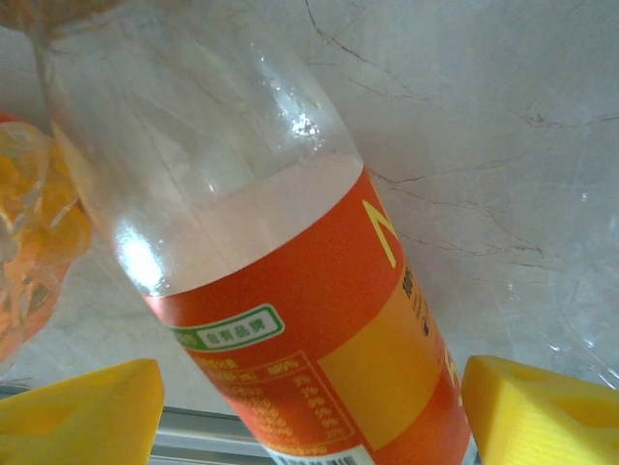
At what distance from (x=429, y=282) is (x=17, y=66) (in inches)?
5.46

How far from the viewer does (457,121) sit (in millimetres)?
108

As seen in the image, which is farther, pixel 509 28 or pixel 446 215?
pixel 446 215

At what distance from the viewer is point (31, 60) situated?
10.0cm

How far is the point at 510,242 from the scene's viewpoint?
0.411ft

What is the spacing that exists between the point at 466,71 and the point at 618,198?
0.217ft

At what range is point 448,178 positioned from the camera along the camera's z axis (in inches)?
4.55

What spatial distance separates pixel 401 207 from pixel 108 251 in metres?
0.10

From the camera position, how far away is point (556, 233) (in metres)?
0.12

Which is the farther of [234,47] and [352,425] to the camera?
[234,47]

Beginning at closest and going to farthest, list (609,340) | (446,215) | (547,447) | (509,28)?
(547,447) → (509,28) → (446,215) → (609,340)

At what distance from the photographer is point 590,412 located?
7.0 cm

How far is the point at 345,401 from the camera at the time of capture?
0.07 m

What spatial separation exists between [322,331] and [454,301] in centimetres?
8.6

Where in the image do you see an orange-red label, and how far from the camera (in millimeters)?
(319, 320), 66 millimeters

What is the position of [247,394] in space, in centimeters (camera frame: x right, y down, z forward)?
(-1.1, 3.1, 7.3)

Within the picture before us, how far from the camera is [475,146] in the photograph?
11.1cm

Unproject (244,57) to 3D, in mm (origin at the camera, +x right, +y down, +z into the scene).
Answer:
(-16, -47, 100)
